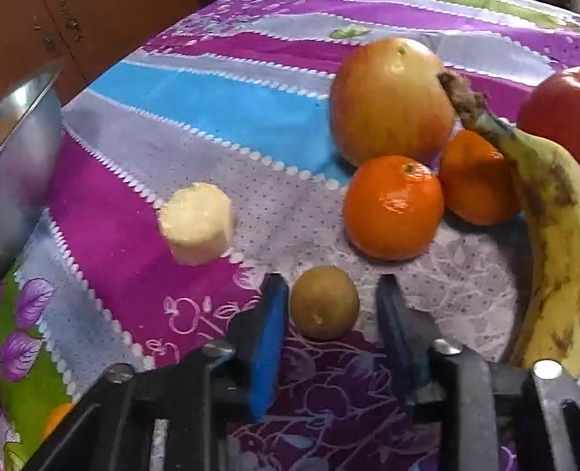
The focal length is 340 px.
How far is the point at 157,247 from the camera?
0.598 ft

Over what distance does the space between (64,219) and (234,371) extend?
0.226 meters

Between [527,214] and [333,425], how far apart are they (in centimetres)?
10.9

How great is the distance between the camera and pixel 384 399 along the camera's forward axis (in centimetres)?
11.6

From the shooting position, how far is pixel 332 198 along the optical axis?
0.171 m

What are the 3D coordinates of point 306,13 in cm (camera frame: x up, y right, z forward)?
(25.4, 1.2, 32.9)

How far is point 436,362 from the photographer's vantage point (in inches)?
2.83

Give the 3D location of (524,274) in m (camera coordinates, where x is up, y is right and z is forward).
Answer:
(-0.020, 0.102, 0.122)

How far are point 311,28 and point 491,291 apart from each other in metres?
0.301

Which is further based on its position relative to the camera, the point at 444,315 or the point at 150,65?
the point at 150,65

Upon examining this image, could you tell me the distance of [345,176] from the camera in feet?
0.581

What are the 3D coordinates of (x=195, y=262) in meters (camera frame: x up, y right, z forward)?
(-0.014, -0.049, 0.168)

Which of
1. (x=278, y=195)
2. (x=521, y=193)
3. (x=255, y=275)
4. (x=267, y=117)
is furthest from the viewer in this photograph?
(x=267, y=117)

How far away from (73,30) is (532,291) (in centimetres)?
103.3

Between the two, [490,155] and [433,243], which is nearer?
[490,155]

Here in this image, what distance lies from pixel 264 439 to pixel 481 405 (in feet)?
0.300

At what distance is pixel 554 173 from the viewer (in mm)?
90

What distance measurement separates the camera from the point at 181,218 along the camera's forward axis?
0.532 ft

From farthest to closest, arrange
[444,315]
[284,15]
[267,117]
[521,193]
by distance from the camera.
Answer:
[284,15]
[267,117]
[444,315]
[521,193]

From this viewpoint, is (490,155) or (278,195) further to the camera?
(278,195)

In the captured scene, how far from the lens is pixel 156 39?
41.7 centimetres

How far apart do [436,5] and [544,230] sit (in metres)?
0.327

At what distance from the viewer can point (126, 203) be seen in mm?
212
